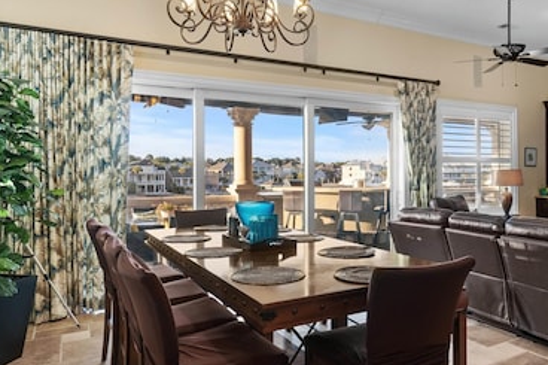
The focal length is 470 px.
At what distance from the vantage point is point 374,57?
5941mm

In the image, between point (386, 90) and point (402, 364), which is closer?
point (402, 364)

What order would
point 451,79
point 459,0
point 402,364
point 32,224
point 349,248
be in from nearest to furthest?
point 402,364
point 349,248
point 32,224
point 459,0
point 451,79

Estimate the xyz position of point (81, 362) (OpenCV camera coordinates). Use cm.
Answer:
(-126, 119, 332)

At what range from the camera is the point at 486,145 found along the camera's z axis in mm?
7027

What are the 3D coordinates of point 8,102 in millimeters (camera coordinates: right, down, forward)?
(-1770, -547, 3370)

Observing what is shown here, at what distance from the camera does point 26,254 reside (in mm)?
4101

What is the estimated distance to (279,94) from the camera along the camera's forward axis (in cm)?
538

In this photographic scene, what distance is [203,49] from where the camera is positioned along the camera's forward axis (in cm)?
487

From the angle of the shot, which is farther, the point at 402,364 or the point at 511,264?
the point at 511,264

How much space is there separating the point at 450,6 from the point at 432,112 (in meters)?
1.39

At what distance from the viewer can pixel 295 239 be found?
3.16 m

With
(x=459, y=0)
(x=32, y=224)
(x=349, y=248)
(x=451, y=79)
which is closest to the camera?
(x=349, y=248)

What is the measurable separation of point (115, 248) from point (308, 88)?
152 inches

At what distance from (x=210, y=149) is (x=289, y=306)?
3513 millimetres

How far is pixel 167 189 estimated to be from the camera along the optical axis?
4.92 m

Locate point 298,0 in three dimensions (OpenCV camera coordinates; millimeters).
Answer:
(157, -1094, 2807)

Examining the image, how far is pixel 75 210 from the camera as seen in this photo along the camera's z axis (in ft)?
14.1

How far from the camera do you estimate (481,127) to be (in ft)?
22.9

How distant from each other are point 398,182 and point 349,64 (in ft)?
5.61

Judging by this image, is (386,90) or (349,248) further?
(386,90)

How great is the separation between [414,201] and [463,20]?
2515 millimetres

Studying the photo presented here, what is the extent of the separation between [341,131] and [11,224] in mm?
3735
